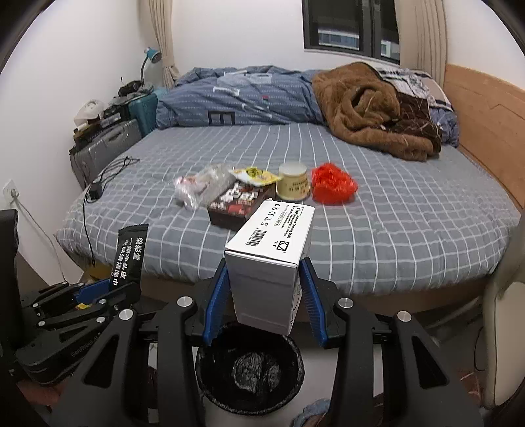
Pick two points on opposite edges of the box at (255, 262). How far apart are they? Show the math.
Actual span ≈ 3.9 cm
Edge pixels: (225, 258), (298, 270)
Span in the image = √((298 − 225)² + (270 − 258)²) = 74 px
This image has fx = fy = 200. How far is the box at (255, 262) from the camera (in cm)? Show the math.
Distance = focal length × actual span / span in the image = 200 × 3.9 / 74 = 10.5 cm
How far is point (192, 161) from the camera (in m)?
0.661
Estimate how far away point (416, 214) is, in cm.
42.1
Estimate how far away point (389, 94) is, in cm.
71.2
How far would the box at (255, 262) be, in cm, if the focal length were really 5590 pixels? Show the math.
Distance = focal length × actual span / span in the image = 5590 × 3.9 / 74 = 294.6 cm
